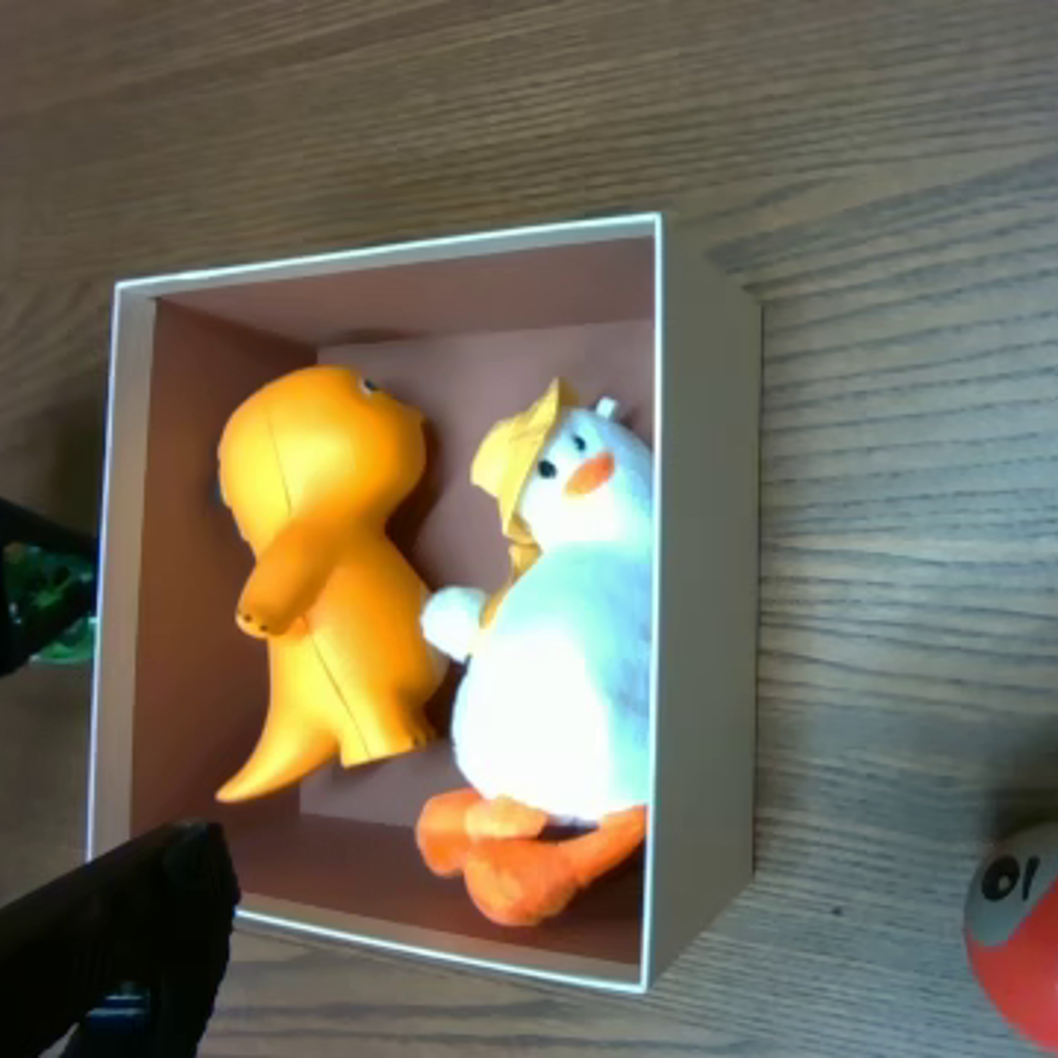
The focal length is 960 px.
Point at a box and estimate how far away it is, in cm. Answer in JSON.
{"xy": [465, 318], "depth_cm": 33.8}
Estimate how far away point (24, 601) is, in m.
0.348
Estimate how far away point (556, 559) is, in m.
0.281
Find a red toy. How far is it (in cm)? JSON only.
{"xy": [1053, 886], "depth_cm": 23.1}
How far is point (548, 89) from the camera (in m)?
0.356
